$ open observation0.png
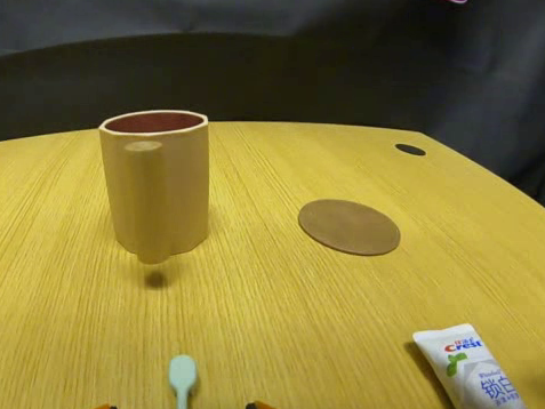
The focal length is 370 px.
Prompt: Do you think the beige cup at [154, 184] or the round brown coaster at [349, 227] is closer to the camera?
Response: The beige cup

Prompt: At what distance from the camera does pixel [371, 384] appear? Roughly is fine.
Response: 17 centimetres

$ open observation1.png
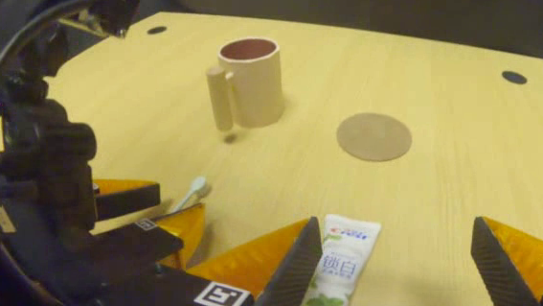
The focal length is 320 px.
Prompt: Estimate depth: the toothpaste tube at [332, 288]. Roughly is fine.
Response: 20 centimetres

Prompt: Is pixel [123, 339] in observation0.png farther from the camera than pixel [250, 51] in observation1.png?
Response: No

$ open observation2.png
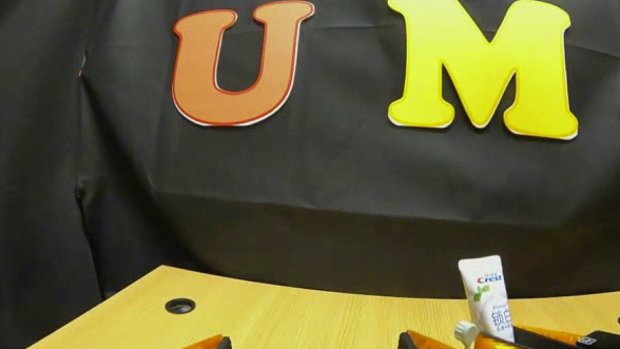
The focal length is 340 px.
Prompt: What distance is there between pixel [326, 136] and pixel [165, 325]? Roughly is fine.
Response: 41 centimetres

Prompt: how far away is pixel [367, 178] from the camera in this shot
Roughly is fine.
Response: 54 centimetres

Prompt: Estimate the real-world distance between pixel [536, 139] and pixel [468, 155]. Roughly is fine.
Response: 13 centimetres

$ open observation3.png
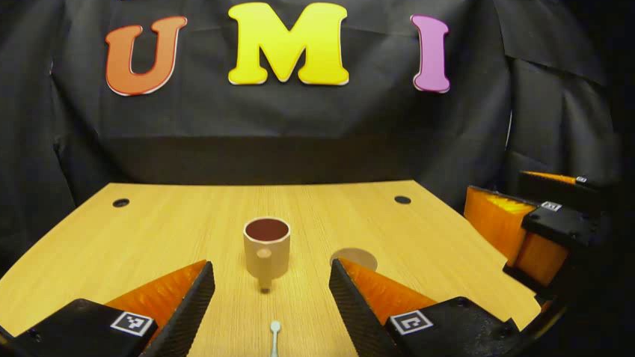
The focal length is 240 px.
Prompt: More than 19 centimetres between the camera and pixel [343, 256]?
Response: Yes

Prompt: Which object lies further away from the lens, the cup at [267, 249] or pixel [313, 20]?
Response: Pixel [313, 20]

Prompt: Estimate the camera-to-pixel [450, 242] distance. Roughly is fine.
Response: 48 centimetres

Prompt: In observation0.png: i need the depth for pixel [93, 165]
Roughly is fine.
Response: 39 centimetres

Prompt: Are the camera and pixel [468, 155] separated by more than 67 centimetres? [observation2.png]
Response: No

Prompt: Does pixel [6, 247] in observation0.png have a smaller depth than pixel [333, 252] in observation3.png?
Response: Yes

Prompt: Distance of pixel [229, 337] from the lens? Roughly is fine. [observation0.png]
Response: 19 centimetres

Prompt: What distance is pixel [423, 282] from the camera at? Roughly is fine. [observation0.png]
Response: 25 centimetres

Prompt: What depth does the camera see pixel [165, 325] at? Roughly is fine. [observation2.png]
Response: 41 centimetres

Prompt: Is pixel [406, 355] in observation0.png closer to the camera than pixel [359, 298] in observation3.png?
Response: No

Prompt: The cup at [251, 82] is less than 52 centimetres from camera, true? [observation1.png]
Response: Yes

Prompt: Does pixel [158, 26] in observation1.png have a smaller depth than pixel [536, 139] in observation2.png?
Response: No

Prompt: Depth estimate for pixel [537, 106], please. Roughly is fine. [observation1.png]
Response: 34 centimetres

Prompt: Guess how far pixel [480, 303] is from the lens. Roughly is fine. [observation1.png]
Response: 18 centimetres

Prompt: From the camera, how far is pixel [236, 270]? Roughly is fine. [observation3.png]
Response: 37 centimetres

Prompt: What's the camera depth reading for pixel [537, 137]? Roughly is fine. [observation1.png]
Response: 29 centimetres

